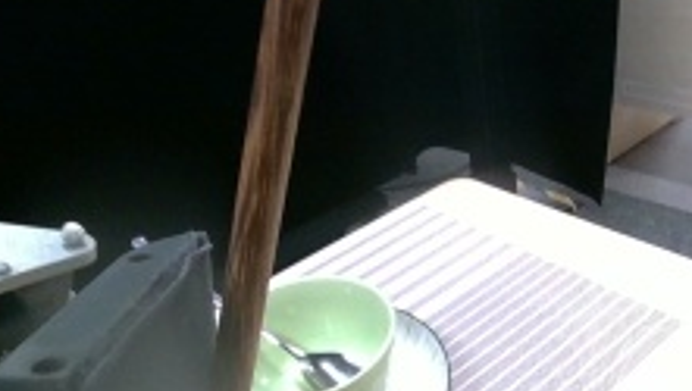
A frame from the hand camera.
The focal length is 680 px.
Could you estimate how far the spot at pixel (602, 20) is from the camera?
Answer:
It's 1.353 m away.
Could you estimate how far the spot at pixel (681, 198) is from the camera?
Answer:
It's 1.769 m away.
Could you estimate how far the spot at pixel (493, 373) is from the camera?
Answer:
It's 0.455 m away.
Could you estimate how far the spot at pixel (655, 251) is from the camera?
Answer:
It's 0.533 m away.
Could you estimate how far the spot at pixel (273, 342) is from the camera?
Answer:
It's 0.462 m away.
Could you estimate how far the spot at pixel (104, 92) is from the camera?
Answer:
It's 1.266 m away.
